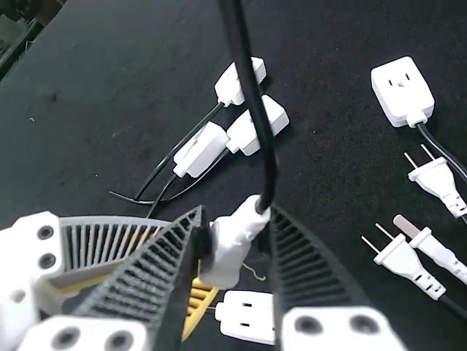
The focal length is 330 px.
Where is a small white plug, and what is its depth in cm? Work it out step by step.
Pixel: (433, 177)
Edges: (428, 191), (448, 168)
Apparent size = sqrt((448 - 428)^2 + (191 - 168)^2) = 30 px
True size: about 1.9 cm
Depth = focal length * true size / apparent size = 330 * 1.9 / 30 = 20.9 cm
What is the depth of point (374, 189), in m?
0.233
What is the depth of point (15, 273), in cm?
10.8
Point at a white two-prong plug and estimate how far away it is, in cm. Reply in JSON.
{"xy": [424, 241], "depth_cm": 19.2}
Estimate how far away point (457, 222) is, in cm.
20.4
